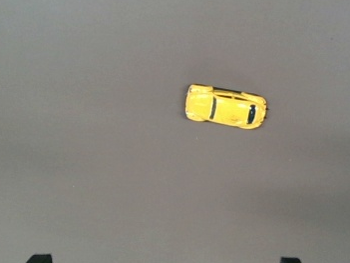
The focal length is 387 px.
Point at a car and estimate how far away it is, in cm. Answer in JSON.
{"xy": [224, 108], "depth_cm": 49.4}
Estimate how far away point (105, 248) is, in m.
0.59
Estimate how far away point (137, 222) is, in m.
0.58
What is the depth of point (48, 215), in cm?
58.4
